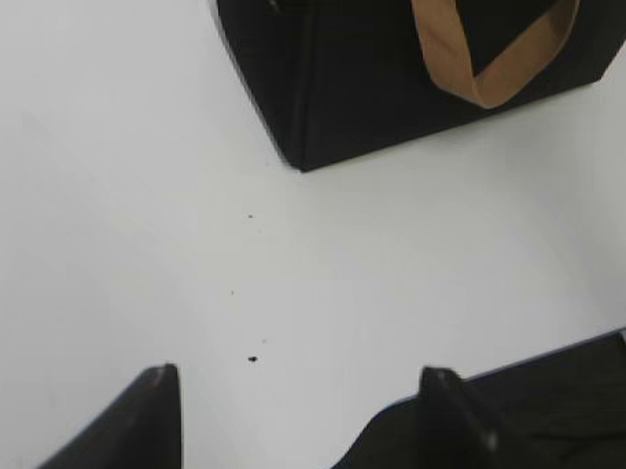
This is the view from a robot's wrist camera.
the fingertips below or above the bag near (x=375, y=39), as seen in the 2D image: Below.
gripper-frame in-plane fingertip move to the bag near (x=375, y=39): Right 4 centimetres; up 4 centimetres.
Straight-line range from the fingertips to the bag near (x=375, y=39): 29 centimetres.
